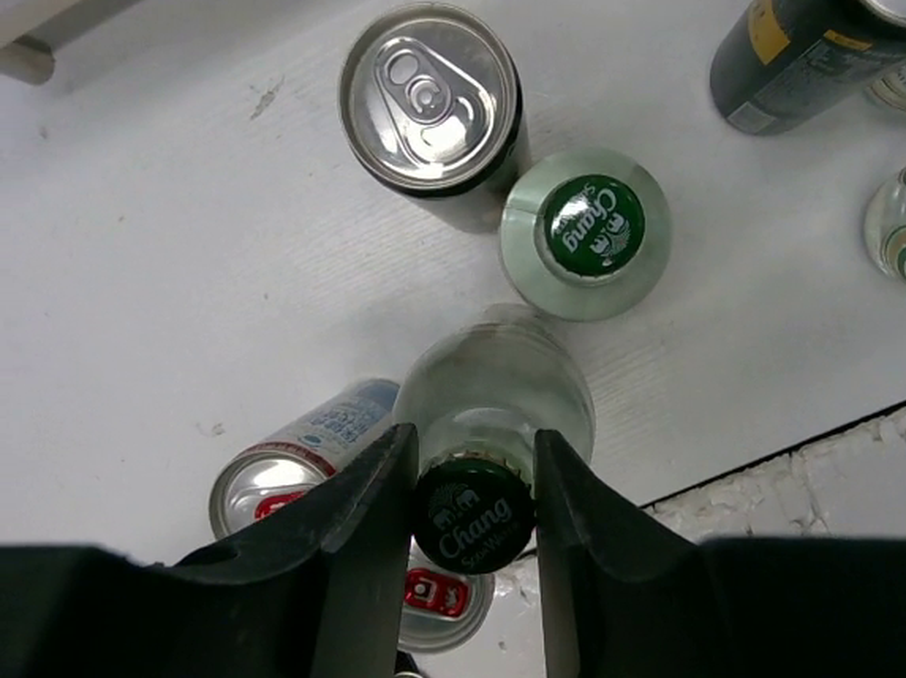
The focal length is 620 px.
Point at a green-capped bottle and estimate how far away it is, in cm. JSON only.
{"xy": [585, 233], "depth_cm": 16.2}
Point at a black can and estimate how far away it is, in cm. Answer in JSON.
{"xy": [813, 38], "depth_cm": 19.8}
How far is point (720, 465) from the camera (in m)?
0.337
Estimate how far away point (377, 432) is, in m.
0.275
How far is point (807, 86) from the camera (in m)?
0.228
